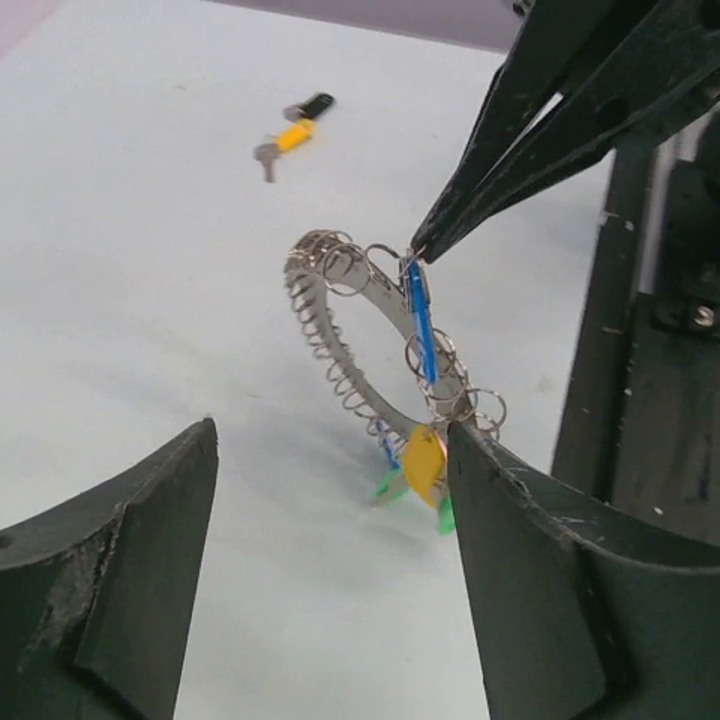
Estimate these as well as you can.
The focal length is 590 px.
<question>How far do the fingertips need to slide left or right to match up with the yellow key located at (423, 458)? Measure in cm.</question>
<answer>It comes to 4.5 cm to the right.</answer>
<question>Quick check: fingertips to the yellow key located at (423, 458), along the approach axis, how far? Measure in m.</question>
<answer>0.067 m ahead.</answer>
